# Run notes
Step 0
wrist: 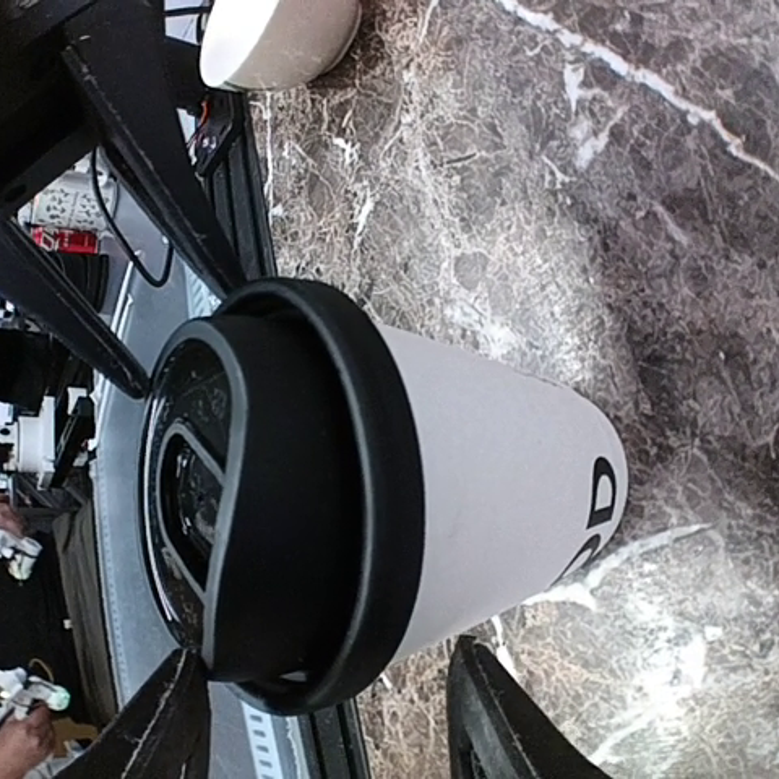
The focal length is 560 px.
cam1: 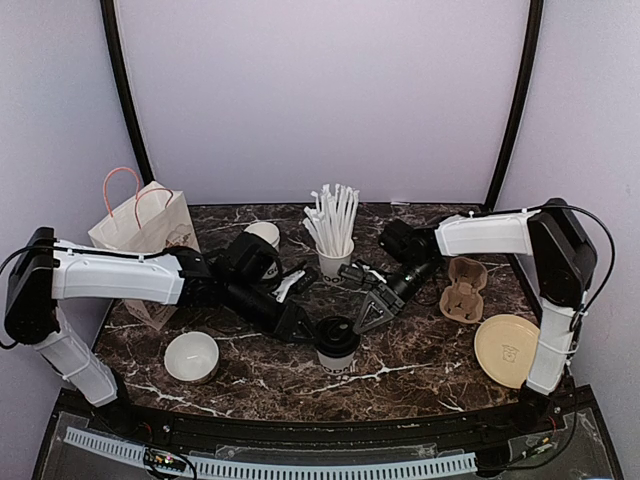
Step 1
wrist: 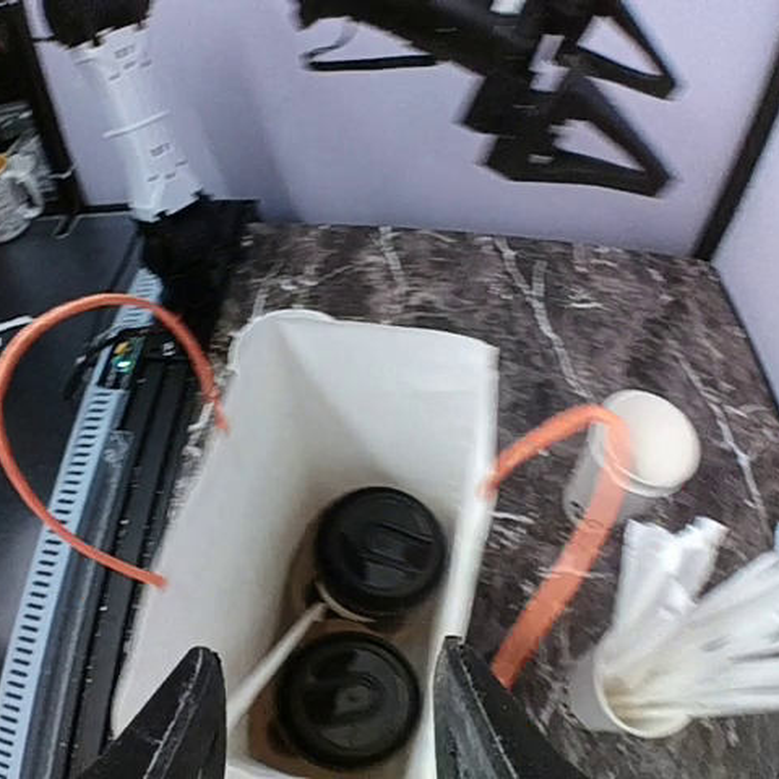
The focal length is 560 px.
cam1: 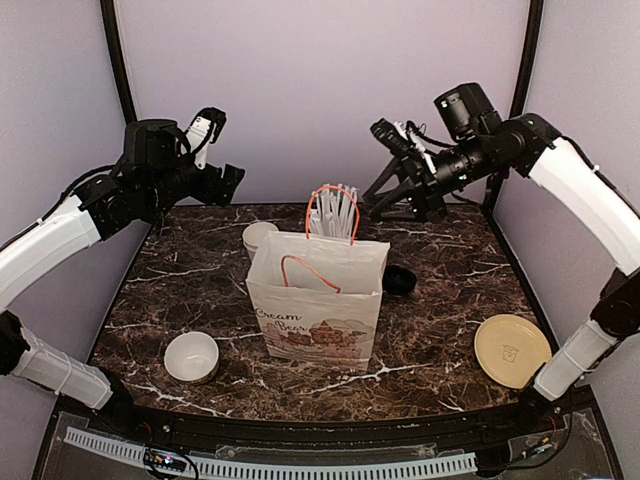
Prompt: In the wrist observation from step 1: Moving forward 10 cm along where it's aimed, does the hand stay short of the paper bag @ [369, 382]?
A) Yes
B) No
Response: A) Yes

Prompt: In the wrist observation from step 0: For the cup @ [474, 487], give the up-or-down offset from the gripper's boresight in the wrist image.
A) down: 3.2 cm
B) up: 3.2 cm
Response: B) up: 3.2 cm

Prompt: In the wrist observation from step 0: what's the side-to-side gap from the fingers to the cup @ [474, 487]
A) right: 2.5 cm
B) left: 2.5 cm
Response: A) right: 2.5 cm

